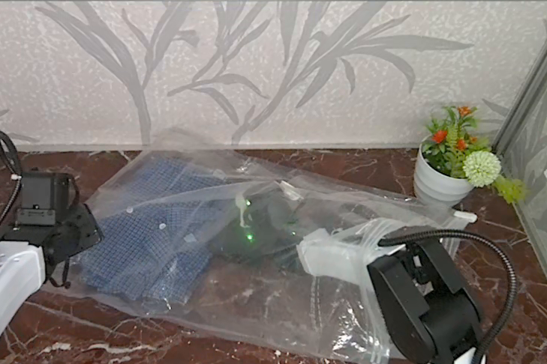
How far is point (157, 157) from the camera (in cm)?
119.4
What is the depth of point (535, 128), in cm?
115.9
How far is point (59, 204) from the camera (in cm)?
74.6
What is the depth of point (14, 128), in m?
1.228
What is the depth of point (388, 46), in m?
1.079
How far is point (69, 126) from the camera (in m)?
1.226
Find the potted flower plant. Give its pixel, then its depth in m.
(452, 162), 1.031 m
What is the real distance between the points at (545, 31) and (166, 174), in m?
0.775
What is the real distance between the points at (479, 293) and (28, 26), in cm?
96.7
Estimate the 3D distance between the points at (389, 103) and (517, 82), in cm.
25.6
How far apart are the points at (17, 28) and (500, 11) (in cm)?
89.8
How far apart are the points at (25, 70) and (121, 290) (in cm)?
49.3
